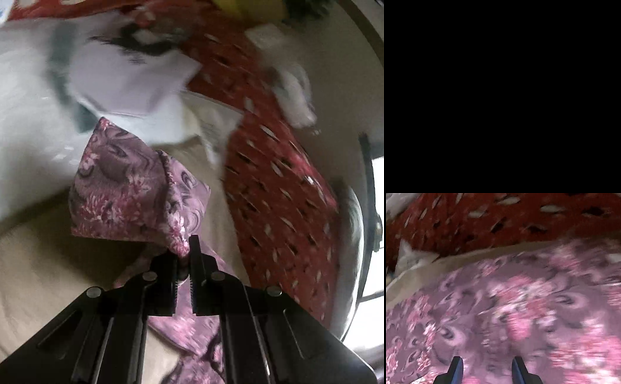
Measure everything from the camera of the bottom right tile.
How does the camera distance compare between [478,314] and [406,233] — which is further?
[406,233]

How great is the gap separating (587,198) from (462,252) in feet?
1.098

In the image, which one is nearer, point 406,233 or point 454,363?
point 454,363

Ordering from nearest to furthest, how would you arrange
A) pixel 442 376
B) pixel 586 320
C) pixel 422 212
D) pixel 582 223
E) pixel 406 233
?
pixel 442 376 < pixel 586 320 < pixel 582 223 < pixel 422 212 < pixel 406 233

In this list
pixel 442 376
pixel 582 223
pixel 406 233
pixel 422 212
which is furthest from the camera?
pixel 406 233

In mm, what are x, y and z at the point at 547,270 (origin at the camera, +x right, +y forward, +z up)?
(47, 167, 20)

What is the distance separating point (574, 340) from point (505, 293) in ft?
0.275

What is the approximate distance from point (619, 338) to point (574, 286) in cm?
6.4

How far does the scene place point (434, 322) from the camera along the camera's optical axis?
0.588 feet

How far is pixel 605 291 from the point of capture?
0.411 feet

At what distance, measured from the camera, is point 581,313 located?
12.0cm

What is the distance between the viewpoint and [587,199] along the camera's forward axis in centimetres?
23.0

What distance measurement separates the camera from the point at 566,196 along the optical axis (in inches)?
9.60

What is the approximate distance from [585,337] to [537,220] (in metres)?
0.260

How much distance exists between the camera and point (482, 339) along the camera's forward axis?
137mm

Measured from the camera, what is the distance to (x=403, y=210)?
393 millimetres

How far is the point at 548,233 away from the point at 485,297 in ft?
0.717

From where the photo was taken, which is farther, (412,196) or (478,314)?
(412,196)

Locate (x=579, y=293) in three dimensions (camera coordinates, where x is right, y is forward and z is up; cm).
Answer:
(6.8, 13.5, -0.2)

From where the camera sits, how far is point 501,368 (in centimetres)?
11.2

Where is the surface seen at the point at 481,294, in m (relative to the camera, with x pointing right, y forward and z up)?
(-0.025, 0.182, -0.007)

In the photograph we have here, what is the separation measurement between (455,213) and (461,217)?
0.019 metres

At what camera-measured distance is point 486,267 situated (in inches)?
8.28
